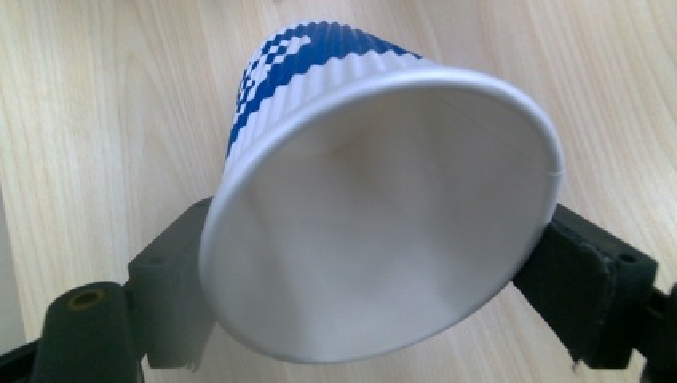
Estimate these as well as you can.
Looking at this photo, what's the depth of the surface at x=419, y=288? around 3.8in
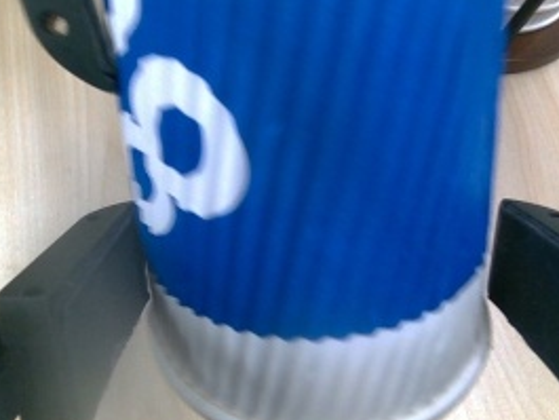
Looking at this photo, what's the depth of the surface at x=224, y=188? around 3.0in
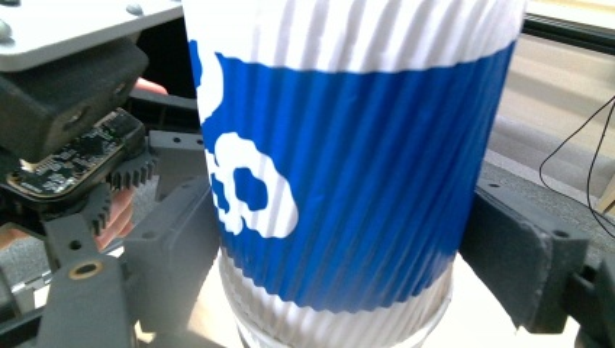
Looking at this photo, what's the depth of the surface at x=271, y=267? around 2.6in
